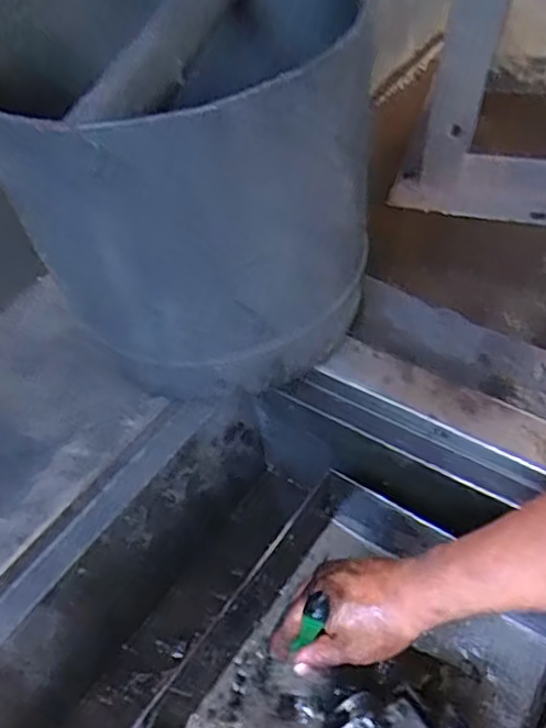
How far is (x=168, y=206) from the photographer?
18.35 inches

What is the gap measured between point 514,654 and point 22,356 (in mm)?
561

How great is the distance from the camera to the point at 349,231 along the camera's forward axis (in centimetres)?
58.0

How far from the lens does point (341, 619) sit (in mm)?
519

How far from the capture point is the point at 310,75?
438 millimetres

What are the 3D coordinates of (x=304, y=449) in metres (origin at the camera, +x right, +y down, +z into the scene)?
(0.035, 0.094, 0.737)

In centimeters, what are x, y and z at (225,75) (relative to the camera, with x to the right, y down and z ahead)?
(-4.5, -27.5, 66.6)

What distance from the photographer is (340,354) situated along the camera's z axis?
65.9 centimetres

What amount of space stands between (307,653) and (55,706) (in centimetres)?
26.5

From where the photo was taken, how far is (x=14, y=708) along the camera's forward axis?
586 mm

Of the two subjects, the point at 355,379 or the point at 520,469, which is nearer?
the point at 520,469

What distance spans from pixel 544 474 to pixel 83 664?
0.464 meters

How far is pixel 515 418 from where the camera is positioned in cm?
59.1

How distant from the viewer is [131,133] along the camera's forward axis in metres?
0.419

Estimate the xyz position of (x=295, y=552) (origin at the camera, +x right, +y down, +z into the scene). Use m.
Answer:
(0.025, 0.205, 0.722)

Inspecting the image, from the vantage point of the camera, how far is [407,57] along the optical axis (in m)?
1.303

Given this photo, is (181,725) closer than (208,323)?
No

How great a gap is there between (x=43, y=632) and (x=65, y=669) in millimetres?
78

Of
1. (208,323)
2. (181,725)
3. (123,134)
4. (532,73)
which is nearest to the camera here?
(123,134)

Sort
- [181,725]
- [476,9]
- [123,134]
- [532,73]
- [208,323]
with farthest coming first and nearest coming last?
[532,73] > [476,9] > [181,725] > [208,323] > [123,134]

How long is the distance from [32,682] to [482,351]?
50.4 cm

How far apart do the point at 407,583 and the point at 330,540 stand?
0.226 meters
